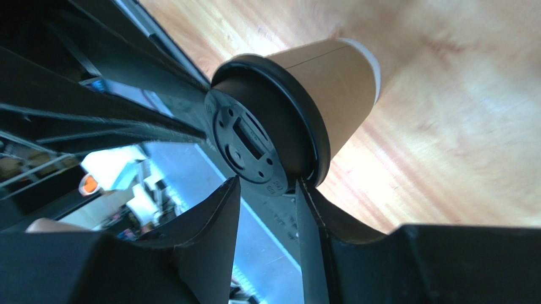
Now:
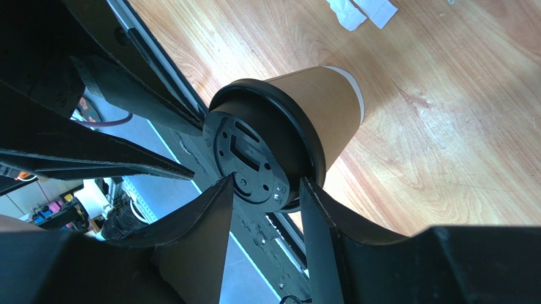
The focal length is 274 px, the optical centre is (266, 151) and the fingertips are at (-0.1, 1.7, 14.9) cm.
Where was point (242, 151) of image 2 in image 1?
[245, 132]
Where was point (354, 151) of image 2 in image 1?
[380, 121]
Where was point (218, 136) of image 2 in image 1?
[220, 110]
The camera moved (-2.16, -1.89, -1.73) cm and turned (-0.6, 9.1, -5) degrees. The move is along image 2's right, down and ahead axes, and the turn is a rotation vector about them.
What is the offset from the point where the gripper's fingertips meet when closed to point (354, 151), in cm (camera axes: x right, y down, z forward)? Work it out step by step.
Same point in image 1: (380, 121)
Lens distortion: small
Without the rotation = (380, 121) rotated by (0.6, -9.1, 5) degrees = (334, 127)
Disparity in y = 127 - 151 = -24 px
Pixels from centre = 127 - 151 = -24 px
Depth = (focal length * move down - pixels from centre * move ahead) / disparity = (274 * (-1.89) - (-24) * (-1.73)) / (-24) = (-517.86 - 41.52) / (-24) = -559.38 / (-24) = 23.3 cm
Right of the camera = (x - centre x) * depth / focal length = (354 - 266) * 23.3 / 274 = 7.5 cm
Down from the camera = (y - centre y) * depth / focal length = (151 - 151) * 23.3 / 274 = 0.0 cm
Offset = (right, down, depth) - fingertips = (7.5, 0.0, 23.3) - (-0.1, 1.7, 14.9) = (7.6, -1.7, 8.4) cm
Is that point where the fingertips would close? no
